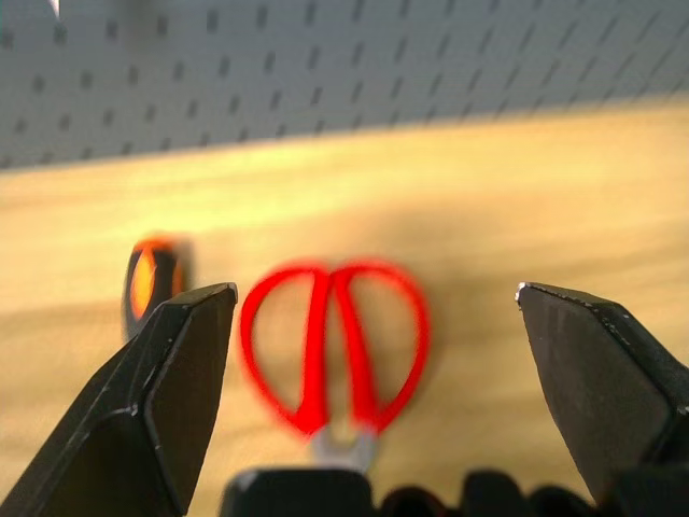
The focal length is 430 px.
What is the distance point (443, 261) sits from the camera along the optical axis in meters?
0.226

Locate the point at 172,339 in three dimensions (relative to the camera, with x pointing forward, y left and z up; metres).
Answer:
(0.071, 0.029, -0.013)

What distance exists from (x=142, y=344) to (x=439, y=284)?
17.0 cm

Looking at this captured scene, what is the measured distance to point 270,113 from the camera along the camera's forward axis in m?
0.247

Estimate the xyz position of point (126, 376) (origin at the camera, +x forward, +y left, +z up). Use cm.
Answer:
(6.5, 3.4, -1.8)

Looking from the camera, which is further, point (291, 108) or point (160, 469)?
point (291, 108)

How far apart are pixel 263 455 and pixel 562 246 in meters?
0.185

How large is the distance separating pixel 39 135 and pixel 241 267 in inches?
5.82

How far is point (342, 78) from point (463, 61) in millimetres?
67

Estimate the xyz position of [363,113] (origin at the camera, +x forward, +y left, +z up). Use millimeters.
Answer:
(252, -12, 88)

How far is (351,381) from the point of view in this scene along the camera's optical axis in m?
0.193

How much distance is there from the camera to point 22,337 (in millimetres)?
210

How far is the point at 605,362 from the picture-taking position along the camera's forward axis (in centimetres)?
7.3

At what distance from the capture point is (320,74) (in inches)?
8.98

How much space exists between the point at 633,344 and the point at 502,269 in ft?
0.514

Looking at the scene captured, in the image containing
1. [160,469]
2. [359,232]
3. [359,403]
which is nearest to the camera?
[160,469]

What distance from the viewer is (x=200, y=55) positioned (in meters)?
0.216

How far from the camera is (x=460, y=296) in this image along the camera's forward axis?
0.215 m

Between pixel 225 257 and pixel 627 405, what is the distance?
19.8 centimetres

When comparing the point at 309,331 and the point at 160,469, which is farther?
the point at 309,331

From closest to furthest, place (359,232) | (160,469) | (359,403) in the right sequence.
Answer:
(160,469) → (359,403) → (359,232)

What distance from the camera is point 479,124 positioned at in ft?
0.880

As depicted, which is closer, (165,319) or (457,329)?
(165,319)
